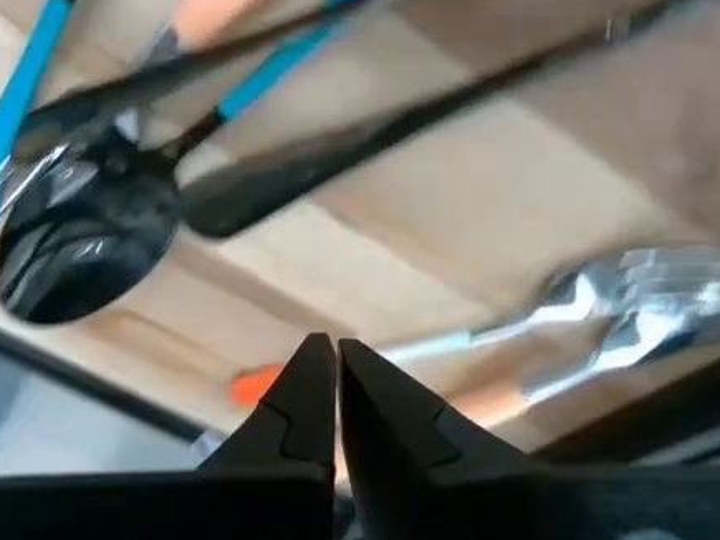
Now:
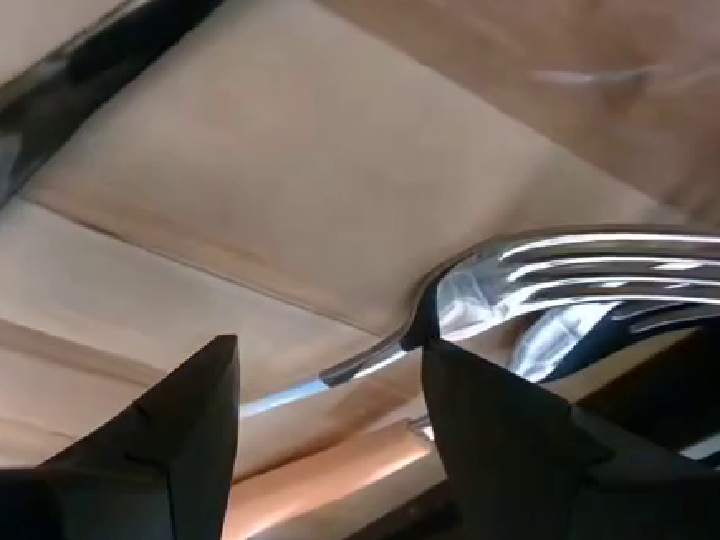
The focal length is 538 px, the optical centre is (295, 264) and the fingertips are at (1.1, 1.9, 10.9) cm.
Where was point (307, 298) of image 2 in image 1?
[456, 280]
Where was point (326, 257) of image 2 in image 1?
[480, 254]
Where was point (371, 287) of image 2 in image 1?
[504, 276]
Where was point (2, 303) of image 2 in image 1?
[262, 264]
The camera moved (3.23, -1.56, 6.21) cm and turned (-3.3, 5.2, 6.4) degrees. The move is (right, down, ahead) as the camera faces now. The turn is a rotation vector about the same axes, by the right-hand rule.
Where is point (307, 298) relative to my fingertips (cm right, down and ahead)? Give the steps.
Same point in image 1: (456, 280)
Lens distortion: small
With the camera's turn undone = (456, 280) rotated by (3.3, -5.2, -6.4) degrees = (403, 234)
Disparity in x = 403 - 307 = 96 px
Pixels from centre = 403 - 295 = 108 px
Depth = (focal length * move right - pixels from centre * move ahead) / disparity = (538 * 3.23 - 108 * 6.21) / 96 = (1737.74 - 670.68) / 96 = 1067.06 / 96 = 11.1 cm
Right of the camera = (x - centre x) * depth / focal length = (307 - 295) * 11.1 / 538 = 0.2 cm
Down from the camera = (y - centre y) * depth / focal length = (298 - 264) * 11.1 / 538 = 0.7 cm
Offset = (right, down, depth) - fingertips = (0.2, 0.7, 11.1) - (1.1, 1.9, 10.9) = (-0.9, -1.2, 0.2) cm
If I closed now, would that point be between the fingertips? maybe
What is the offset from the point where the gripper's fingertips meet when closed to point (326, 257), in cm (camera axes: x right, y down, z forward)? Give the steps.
Same point in image 1: (480, 254)
Lens distortion: small
With the camera's turn undone = (480, 254) rotated by (3.3, -5.2, -6.4) degrees = (424, 206)
Disparity in x = 424 - 326 = 98 px
Pixels from centre = 424 - 295 = 129 px
Depth = (focal length * move right - pixels from centre * move ahead) / disparity = (538 * 3.23 - 129 * 6.21) / 98 = (1737.74 - 801.09) / 98 = 936.65 / 98 = 9.6 cm
Right of the camera = (x - centre x) * depth / focal length = (326 - 295) * 9.6 / 538 = 0.6 cm
Down from the camera = (y - centre y) * depth / focal length = (257 - 264) * 9.6 / 538 = -0.1 cm
Offset = (right, down, depth) - fingertips = (0.6, -0.1, 9.6) - (1.1, 1.9, 10.9) = (-0.5, -2.0, -1.3) cm
If I closed now, would that point be between the fingertips? no
